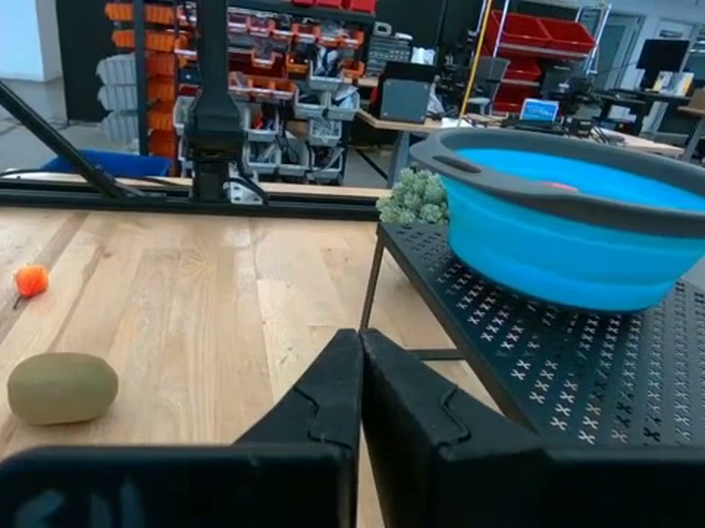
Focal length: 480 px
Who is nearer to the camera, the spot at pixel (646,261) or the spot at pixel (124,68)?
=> spot at pixel (646,261)
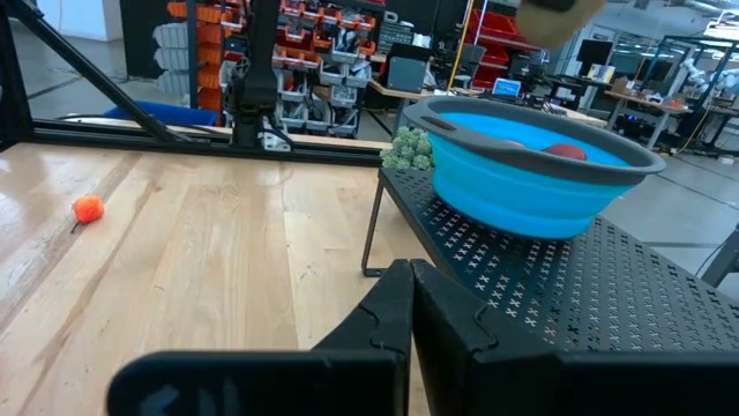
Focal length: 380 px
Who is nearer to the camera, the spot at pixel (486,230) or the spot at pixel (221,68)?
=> spot at pixel (486,230)
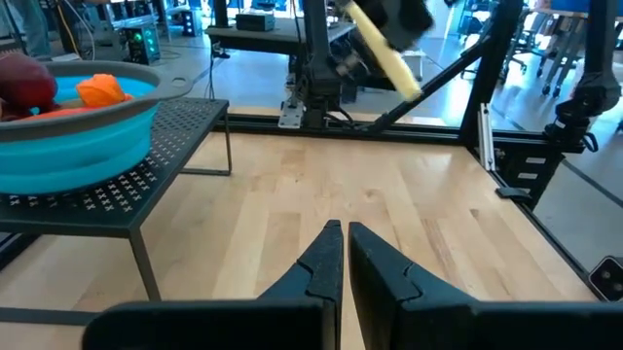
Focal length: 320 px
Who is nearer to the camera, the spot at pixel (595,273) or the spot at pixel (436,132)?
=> spot at pixel (595,273)
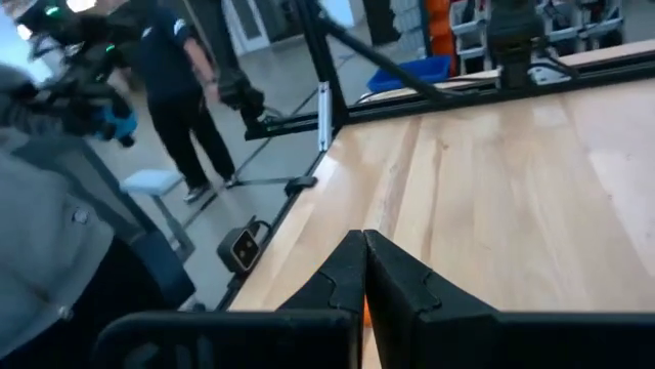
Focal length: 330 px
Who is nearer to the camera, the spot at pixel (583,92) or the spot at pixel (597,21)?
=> spot at pixel (583,92)
